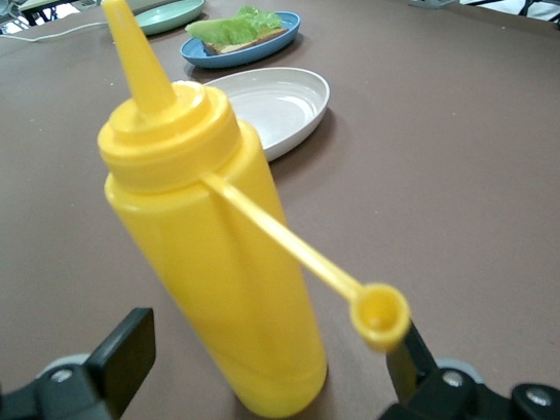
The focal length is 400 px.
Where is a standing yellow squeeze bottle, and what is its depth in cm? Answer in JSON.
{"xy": [217, 266], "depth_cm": 11.7}
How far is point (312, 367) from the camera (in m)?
0.174
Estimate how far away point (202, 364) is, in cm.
21.7
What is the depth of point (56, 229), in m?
0.354
